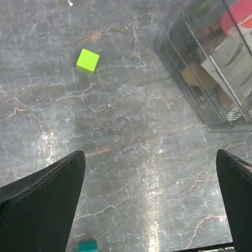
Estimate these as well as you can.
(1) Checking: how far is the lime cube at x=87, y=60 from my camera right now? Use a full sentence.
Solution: The camera is separated from the lime cube at x=87, y=60 by 317 mm.
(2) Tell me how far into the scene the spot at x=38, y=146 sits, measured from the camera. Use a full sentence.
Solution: From the look of it, the spot at x=38, y=146 is 325 mm from the camera.
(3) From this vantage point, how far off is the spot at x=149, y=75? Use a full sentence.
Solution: Seen from the camera, the spot at x=149, y=75 lies at a depth of 358 mm.
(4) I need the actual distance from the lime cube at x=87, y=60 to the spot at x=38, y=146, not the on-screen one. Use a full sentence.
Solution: The segment joining the lime cube at x=87, y=60 and the spot at x=38, y=146 has a length of 136 mm.
